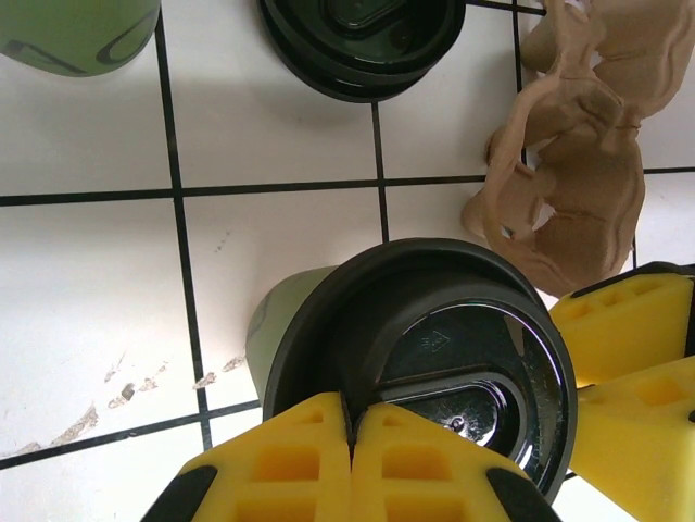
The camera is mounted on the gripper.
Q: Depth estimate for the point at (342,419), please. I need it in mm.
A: It's roughly 80 millimeters from the lens.
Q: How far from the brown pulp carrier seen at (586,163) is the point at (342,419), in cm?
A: About 23.4 centimeters, straight-line.
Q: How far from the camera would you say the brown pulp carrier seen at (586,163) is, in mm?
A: The depth is 246 millimeters.
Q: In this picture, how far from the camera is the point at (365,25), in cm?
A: Roughly 18.9 centimeters from the viewpoint.
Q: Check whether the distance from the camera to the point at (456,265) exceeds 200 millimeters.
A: No.
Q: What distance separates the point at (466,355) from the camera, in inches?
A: About 4.0 inches.
